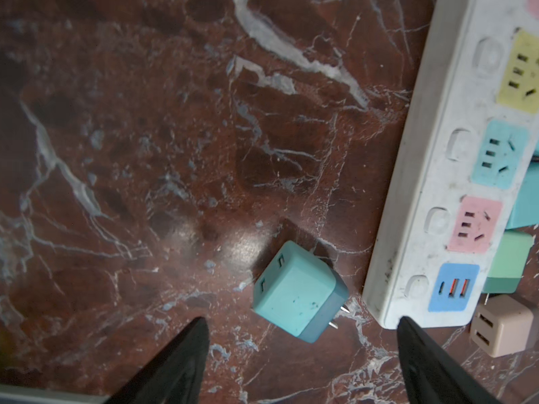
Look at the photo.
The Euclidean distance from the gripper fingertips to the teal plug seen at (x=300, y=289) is 33 mm.
